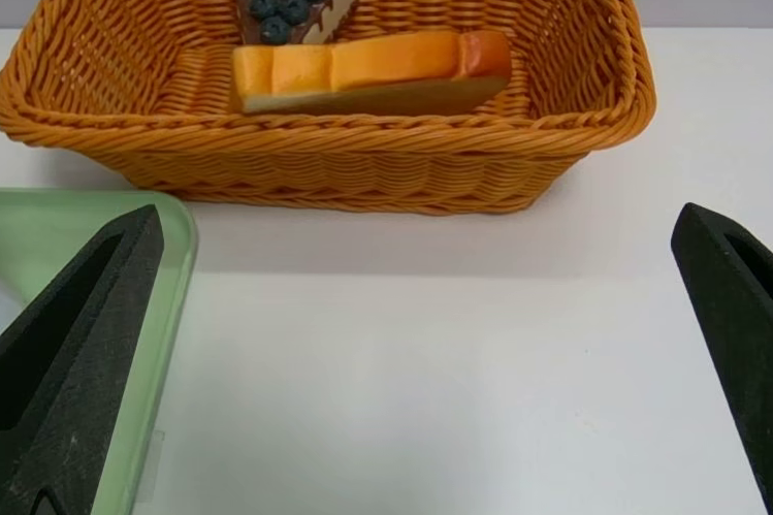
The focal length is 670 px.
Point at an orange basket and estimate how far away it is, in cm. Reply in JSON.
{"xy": [110, 92], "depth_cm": 37.5}
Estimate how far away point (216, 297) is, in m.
0.34
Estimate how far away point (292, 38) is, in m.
0.36
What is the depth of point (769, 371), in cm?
8.6
